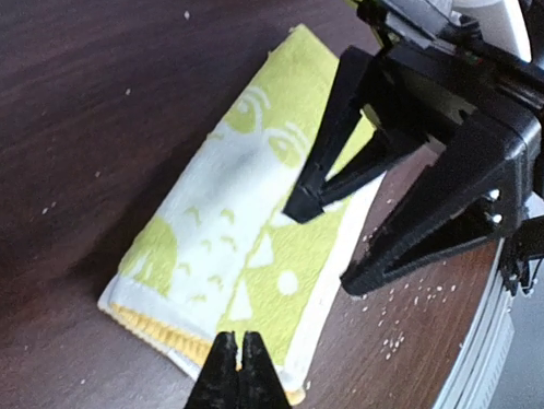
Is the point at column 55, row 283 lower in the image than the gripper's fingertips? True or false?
False.
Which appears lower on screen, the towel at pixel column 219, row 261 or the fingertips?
The fingertips.
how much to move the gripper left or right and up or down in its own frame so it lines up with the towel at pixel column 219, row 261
1.0 centimeters left, then 4.0 centimeters down.
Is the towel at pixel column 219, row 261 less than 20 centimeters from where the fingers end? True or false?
True.
